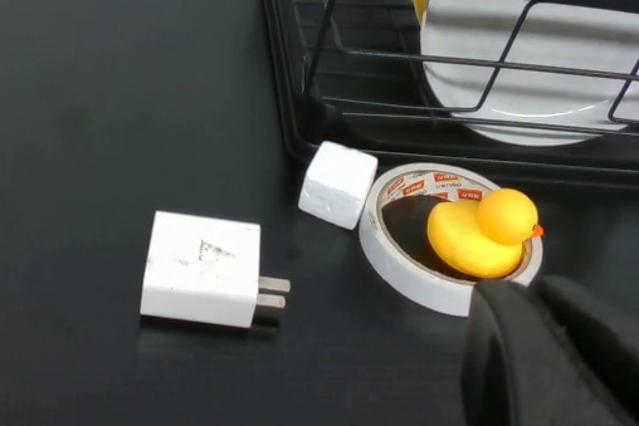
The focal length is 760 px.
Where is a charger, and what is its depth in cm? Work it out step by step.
Pixel: (201, 273)
Opposite edges: (147, 262), (289, 282)
Span in the image = sqrt((289 - 147)^2 + (282 - 262)^2) = 143 px
Actual span: about 7.1 cm
Depth = focal length * actual span / span in the image = 760 * 7.1 / 143 = 37.7 cm
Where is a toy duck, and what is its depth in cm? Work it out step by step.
Pixel: (478, 238)
Opposite edges: (433, 248), (537, 224)
Span in the image = sqrt((537 - 433)^2 + (248 - 224)^2) = 107 px
Actual span: about 5.3 cm
Depth = focal length * actual span / span in the image = 760 * 5.3 / 107 = 37.6 cm
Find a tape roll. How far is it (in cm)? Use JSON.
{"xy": [444, 294], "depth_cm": 38.2}
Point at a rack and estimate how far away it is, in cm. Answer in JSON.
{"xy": [352, 87], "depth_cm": 53.0}
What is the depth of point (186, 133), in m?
0.480
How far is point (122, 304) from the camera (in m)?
0.368
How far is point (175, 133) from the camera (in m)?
0.479
